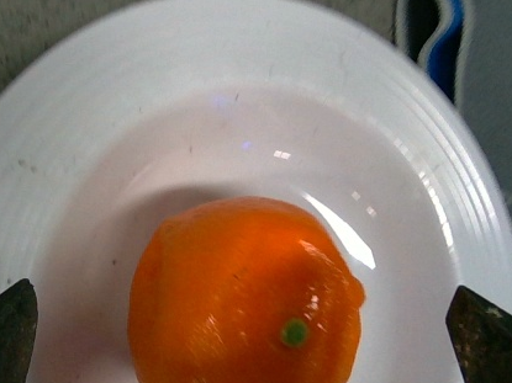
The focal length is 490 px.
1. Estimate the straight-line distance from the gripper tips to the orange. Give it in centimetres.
2.1 cm
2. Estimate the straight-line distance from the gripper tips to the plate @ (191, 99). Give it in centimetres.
8.7 cm
